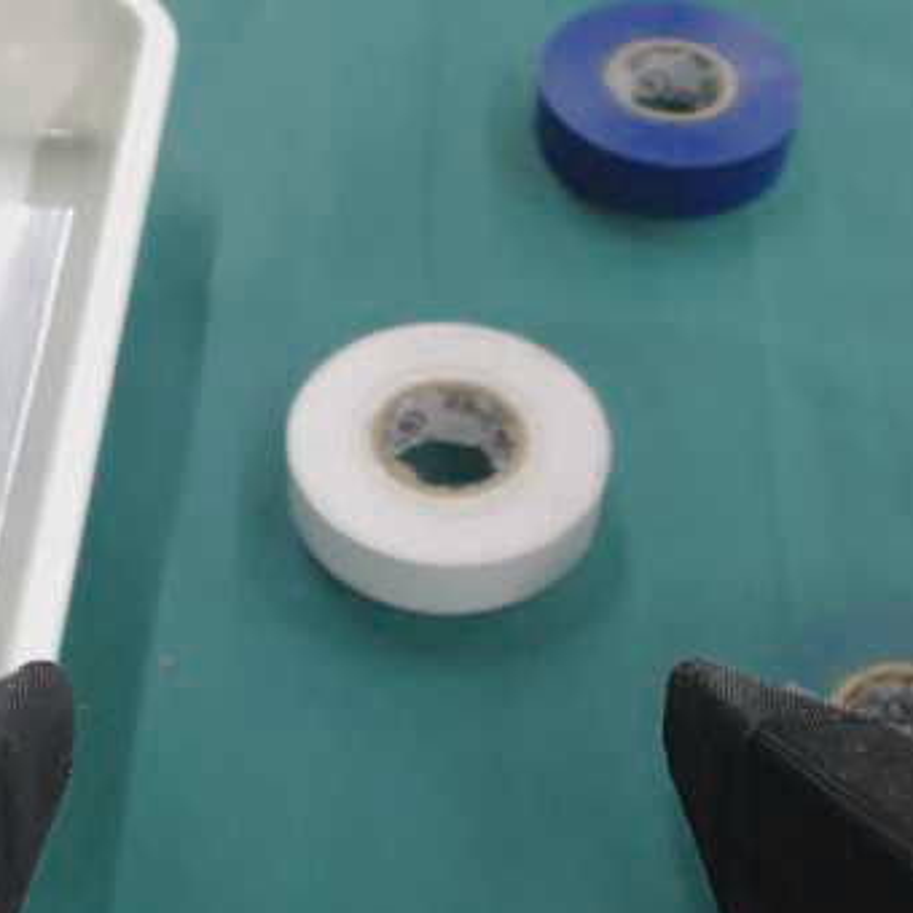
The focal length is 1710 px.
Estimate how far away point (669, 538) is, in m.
0.410
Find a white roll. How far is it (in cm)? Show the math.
Position in the image: (447, 444)
Endpoints: (291, 469), (608, 469)
Size in the image = 608 − 291 = 317 px
Real size ≈ 7.3 cm
Depth = focal length × real size / size in the image = 1710 × 7.3 / 317 = 39.4 cm
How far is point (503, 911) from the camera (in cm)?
35.2
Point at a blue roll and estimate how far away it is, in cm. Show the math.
Position in the image: (669, 100)
Endpoints: (541, 101), (796, 118)
Size in the image = √((796 − 541)² + (118 − 101)²) = 256 px
Real size ≈ 7.1 cm
Depth = focal length × real size / size in the image = 1710 × 7.1 / 256 = 47.4 cm
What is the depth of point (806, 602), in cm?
39.9
